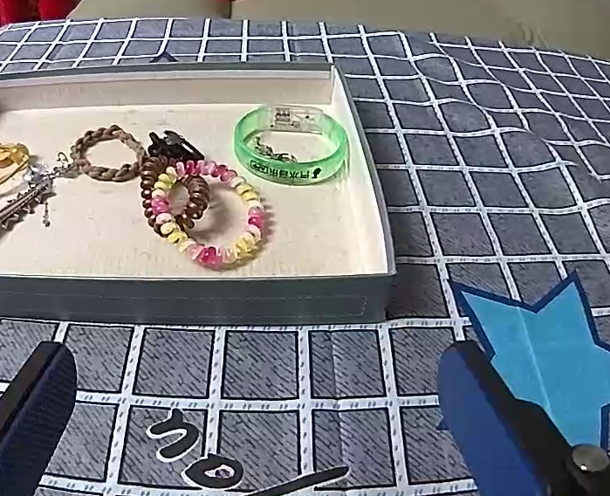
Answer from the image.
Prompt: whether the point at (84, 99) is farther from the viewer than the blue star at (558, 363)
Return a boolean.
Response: True

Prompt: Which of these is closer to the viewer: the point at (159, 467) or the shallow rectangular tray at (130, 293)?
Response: The point at (159, 467), I think.

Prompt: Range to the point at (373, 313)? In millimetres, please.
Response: The point at (373, 313) sits about 255 millimetres away.

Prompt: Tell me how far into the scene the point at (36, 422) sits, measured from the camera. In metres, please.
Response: I'd say 0.086 metres.

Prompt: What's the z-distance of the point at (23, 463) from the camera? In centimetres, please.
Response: It's 8.0 centimetres away.

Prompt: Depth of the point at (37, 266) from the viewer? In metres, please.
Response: It's 0.265 metres away.

